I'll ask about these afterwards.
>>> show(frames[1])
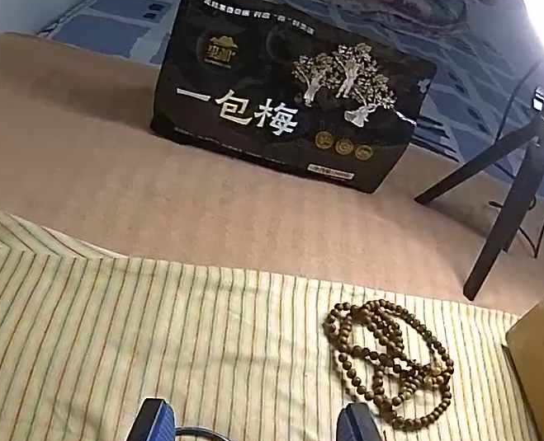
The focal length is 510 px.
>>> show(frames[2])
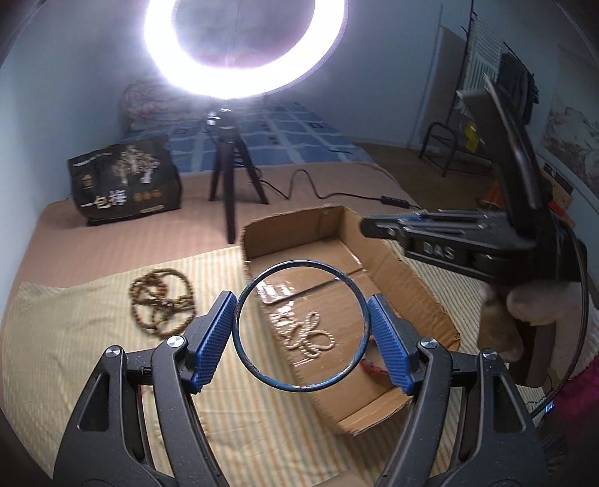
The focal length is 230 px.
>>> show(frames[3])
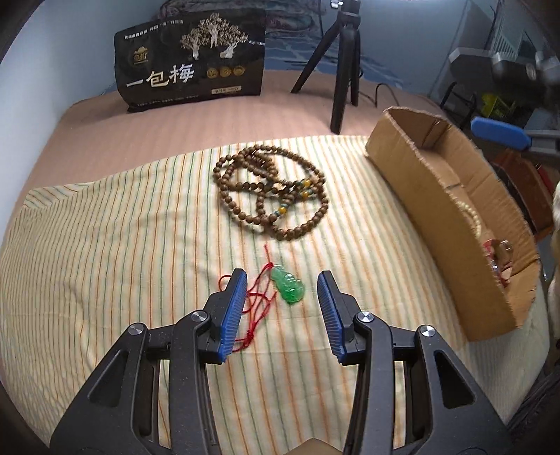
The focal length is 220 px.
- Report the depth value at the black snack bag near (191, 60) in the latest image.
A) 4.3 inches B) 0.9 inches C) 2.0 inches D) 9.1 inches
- D
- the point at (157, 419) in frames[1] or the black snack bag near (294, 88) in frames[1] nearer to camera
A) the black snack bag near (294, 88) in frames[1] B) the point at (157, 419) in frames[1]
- B
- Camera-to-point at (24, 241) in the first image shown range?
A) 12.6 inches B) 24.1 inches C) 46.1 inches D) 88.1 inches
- A
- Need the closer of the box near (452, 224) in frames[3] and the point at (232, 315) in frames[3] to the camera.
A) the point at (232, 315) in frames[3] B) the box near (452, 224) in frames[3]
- A
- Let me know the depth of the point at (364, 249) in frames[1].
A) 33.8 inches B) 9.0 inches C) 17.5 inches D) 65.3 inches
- C
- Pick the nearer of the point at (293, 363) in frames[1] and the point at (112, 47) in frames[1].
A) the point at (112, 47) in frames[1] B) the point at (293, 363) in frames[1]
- B
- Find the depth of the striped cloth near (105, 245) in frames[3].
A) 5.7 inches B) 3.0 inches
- A
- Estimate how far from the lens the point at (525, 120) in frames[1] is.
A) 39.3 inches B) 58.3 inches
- A
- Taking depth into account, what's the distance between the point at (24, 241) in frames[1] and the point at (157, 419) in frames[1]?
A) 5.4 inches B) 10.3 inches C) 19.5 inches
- B
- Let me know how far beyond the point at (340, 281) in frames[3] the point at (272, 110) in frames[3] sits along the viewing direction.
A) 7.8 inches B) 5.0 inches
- B
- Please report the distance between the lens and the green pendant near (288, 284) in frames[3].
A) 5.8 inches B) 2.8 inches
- A
